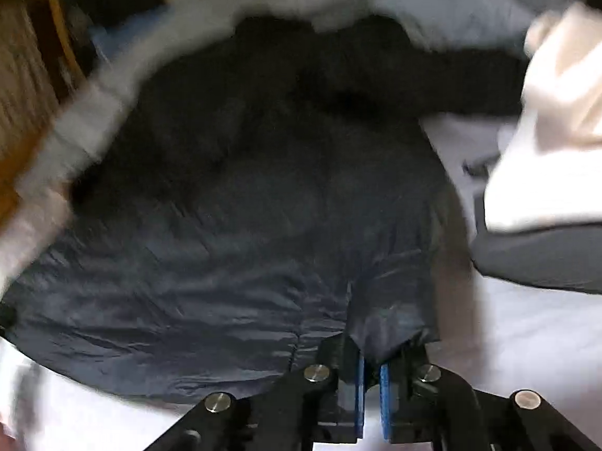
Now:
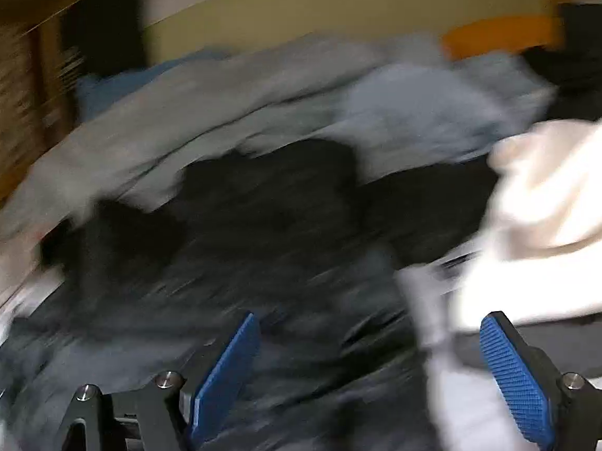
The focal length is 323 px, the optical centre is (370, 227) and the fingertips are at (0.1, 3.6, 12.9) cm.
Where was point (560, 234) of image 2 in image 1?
[601, 123]
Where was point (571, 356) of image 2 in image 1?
out of view
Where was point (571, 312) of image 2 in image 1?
out of view
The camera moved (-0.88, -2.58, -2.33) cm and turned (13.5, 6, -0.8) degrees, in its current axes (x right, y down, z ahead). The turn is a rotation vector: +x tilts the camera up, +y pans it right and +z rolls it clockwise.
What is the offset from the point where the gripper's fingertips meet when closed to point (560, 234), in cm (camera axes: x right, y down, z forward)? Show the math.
In image 1: (601, 123)
Lens distortion: too large to triangulate
Depth ≈ 18.7 cm
Right of the camera ≈ 12.7 cm
Down from the camera ≈ 0.5 cm
From the fingertips = (right, down, depth) − fingertips = (12.7, 0.5, 18.7) − (0.1, 3.6, 12.9) = (12.6, -3.1, 5.8) cm
Would closing now pinch that exact spot? no
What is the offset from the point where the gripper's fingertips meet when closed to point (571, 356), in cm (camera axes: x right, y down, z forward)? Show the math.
In image 1: out of view, so can't triangulate
Depth ≈ 16.5 cm
Right of the camera ≈ 12.9 cm
Down from the camera ≈ 8.3 cm
From the fingertips = (right, down, depth) − fingertips = (12.9, 8.3, 16.5) − (0.1, 3.6, 12.9) = (12.8, 4.7, 3.6) cm
Would closing now pinch that exact spot? no
